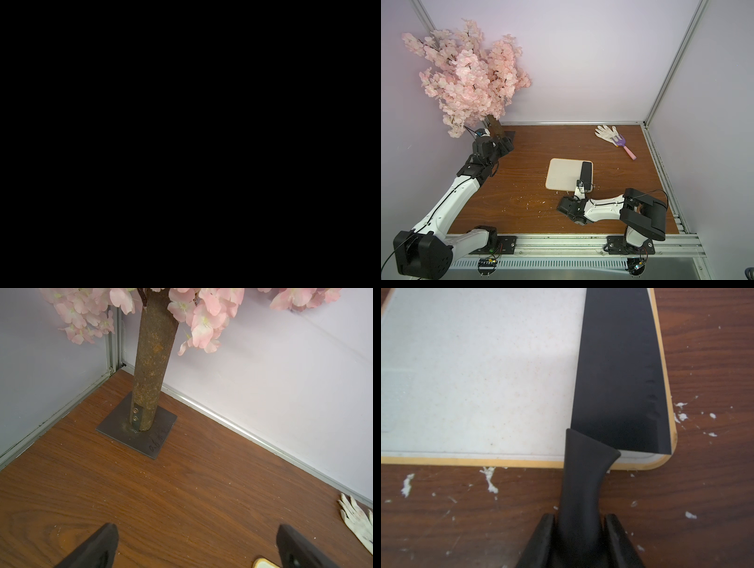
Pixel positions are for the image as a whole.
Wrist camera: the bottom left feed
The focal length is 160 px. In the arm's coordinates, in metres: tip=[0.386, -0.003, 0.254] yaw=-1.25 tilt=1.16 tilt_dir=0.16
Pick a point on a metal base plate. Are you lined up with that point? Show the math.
Metal base plate: at (138, 430)
Spot straight below the gripper: (147, 552)
Offset right in the image ≈ -0.062 m
Offset up in the image ≈ 0.224 m
Image right, in the arm's axes = (cos(yaw), sin(yaw)) = (cos(-1.25), sin(-1.25)) = (0.315, -0.949)
Image up, in the arm's axes = (-sin(yaw), cos(yaw)) = (0.949, 0.315)
Move = offset right * image right + offset up * image up = -0.062 * (0.315, -0.949) + 0.224 * (0.949, 0.315) = (0.193, 0.129) m
New position = tip + move = (0.386, -0.003) + (0.193, 0.129) = (0.579, 0.126) m
Distance to move = sqrt(0.193^2 + 0.129^2) = 0.232 m
Lined up (within 0.02 m)? 0.232 >= 0.02, so no
